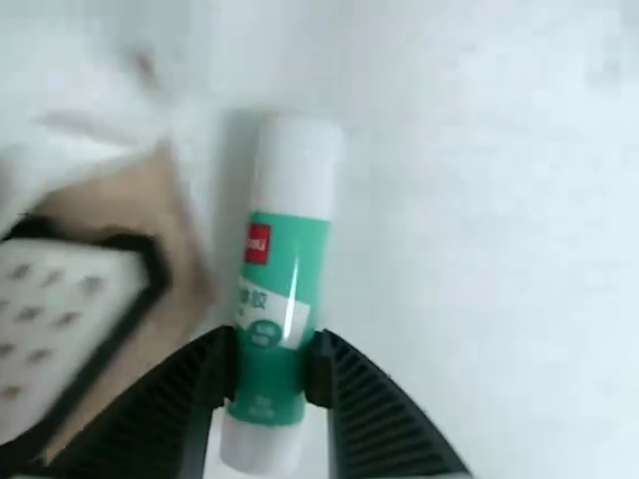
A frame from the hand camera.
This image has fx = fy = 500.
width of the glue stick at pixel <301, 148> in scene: 2 cm.
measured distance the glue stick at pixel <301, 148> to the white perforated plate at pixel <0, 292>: 8 cm.
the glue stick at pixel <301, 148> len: 10 cm.
